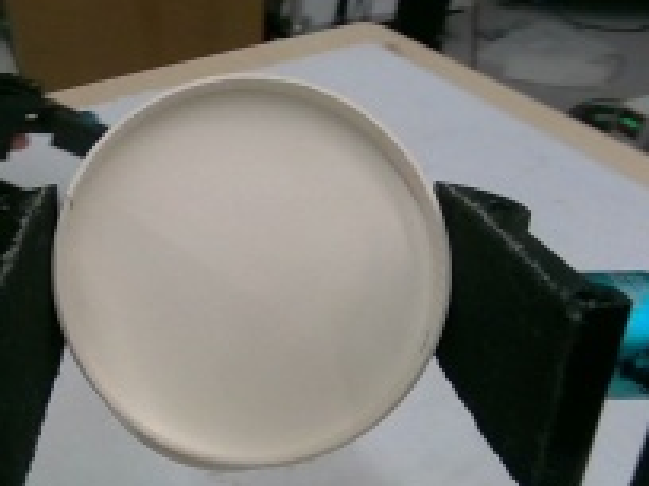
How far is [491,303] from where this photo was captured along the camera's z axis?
94 mm

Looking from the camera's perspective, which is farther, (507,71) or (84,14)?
(507,71)

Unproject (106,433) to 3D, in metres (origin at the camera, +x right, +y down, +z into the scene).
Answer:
(-0.102, 0.090, 0.308)

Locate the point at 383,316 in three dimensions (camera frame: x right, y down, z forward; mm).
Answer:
(8, 10, 97)

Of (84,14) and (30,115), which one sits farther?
(84,14)

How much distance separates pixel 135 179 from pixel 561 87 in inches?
96.72

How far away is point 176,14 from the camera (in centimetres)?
201.6

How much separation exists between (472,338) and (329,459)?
8.96 inches

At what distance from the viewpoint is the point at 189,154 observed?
9.3 centimetres

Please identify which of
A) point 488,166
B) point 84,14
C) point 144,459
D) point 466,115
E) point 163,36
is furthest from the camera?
point 163,36

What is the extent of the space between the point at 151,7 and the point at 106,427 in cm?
185.7

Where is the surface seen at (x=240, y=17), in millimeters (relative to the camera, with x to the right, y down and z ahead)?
(-267, -699, 2164)

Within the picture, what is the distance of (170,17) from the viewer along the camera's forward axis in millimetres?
2010

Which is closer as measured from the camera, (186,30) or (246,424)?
(246,424)

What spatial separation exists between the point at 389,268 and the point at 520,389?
2.2 cm

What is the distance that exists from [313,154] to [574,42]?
9.226 ft

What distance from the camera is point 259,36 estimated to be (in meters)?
2.24

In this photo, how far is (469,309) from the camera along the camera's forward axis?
0.324 ft

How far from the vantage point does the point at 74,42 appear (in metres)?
1.87

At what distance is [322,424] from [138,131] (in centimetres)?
4.7

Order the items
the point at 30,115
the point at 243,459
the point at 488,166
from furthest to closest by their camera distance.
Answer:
1. the point at 488,166
2. the point at 30,115
3. the point at 243,459

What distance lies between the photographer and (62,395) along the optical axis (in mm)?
324

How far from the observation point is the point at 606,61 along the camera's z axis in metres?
2.56
